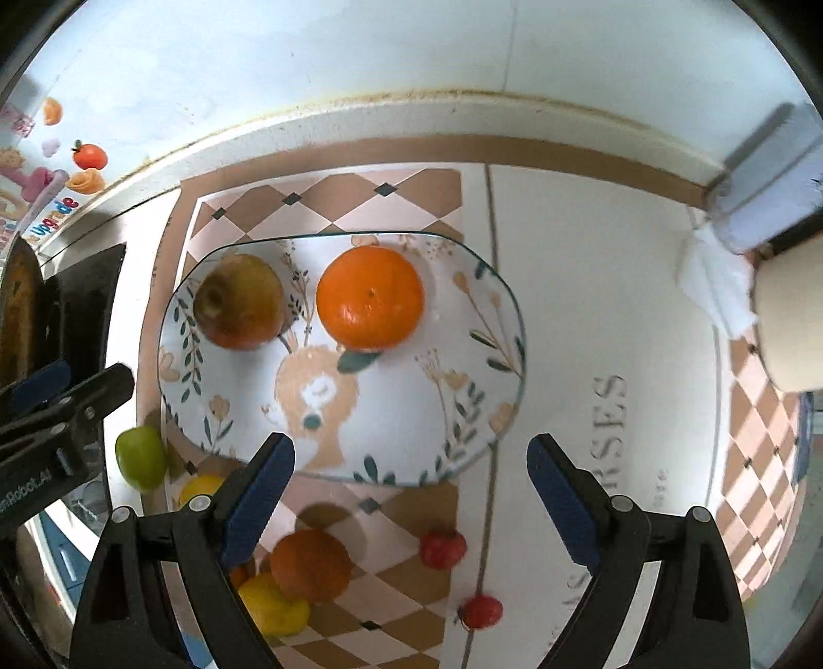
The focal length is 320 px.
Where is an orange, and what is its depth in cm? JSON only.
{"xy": [371, 297], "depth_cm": 16.3}
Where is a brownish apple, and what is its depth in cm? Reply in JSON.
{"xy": [239, 301], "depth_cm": 16.7}
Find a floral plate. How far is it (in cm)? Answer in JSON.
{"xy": [463, 402], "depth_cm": 19.6}
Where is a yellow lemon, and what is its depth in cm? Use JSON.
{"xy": [273, 605], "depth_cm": 15.5}
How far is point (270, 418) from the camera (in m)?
0.21
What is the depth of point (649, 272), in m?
0.20
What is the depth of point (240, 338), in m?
0.18
